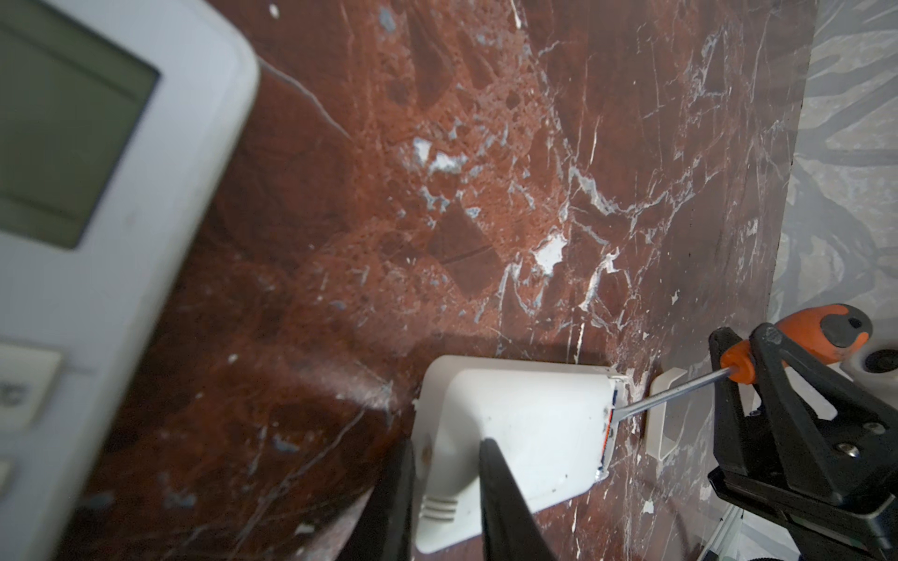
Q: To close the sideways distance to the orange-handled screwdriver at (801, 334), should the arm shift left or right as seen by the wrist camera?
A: right
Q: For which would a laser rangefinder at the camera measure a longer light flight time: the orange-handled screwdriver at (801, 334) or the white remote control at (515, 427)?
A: the orange-handled screwdriver
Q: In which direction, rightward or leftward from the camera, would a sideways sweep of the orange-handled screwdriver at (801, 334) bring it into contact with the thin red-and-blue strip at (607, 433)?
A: leftward
